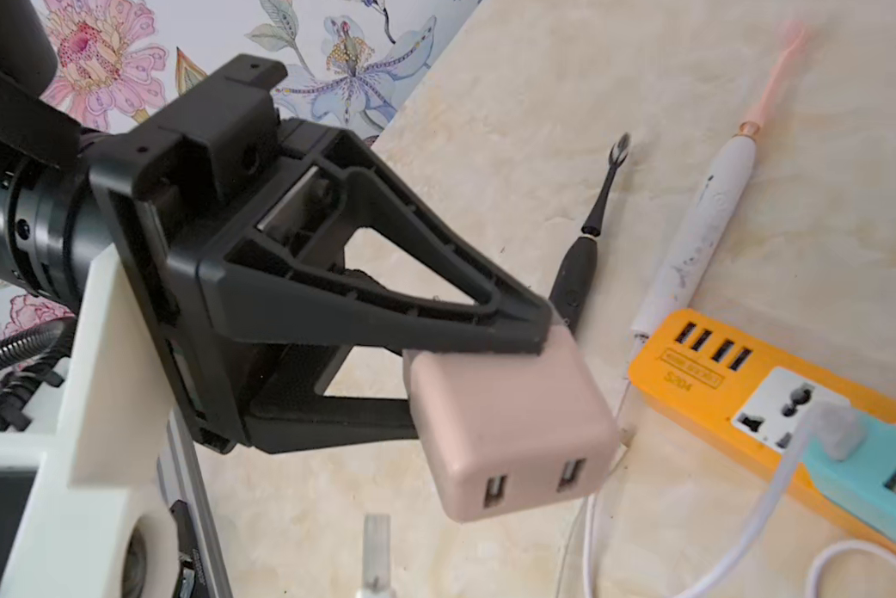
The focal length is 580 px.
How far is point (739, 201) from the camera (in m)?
0.35
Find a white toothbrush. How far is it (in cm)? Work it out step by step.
Location: (696, 238)
Edges: (649, 335), (801, 24)
Apparent size = √((801 − 649)² + (335 − 24)²) = 346 px
Real size ≈ 21.6 cm
Distance from the camera = focal length × real size ÷ apparent size = 580 × 21.6 ÷ 346 = 36.2 cm
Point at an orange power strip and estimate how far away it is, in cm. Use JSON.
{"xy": [714, 379], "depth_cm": 29.0}
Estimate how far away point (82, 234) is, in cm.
16.3
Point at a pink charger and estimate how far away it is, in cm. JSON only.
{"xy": [519, 432], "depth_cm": 12.5}
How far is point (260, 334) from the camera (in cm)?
13.9
